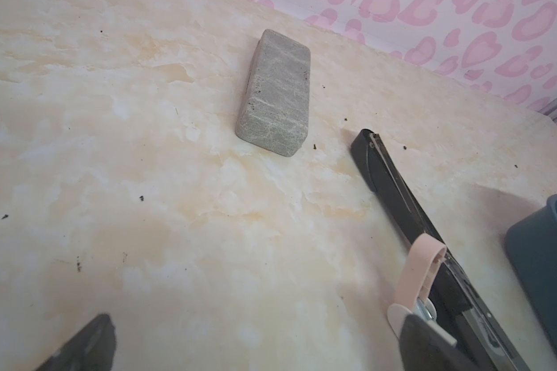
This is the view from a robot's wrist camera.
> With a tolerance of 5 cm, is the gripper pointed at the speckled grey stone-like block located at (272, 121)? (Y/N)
Y.
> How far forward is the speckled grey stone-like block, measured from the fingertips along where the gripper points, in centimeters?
Approximately 20.2 cm.
